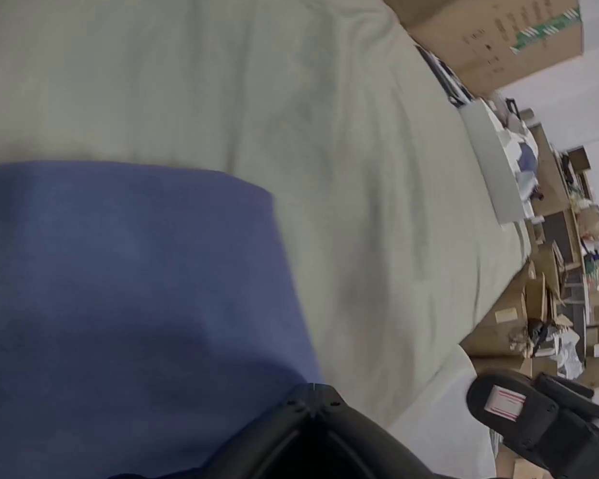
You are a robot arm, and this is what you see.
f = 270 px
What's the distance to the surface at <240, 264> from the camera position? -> 12.7 centimetres
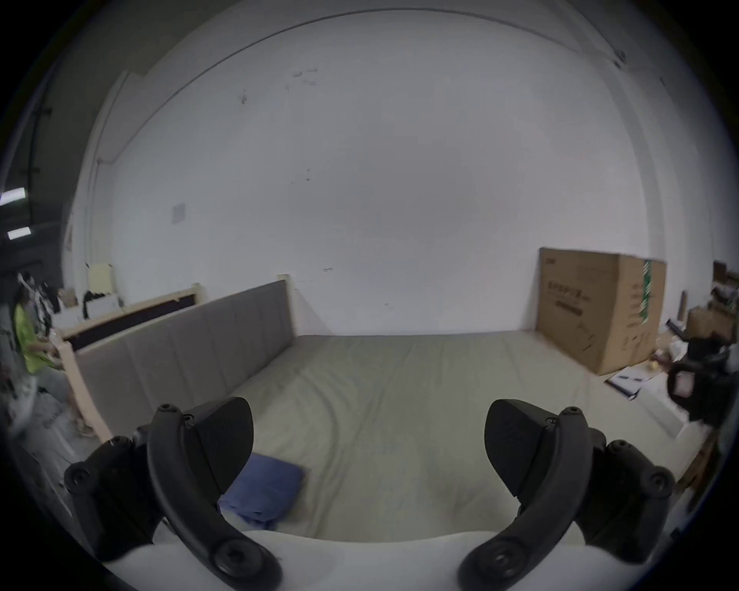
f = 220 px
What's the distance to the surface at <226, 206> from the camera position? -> 124.9 centimetres
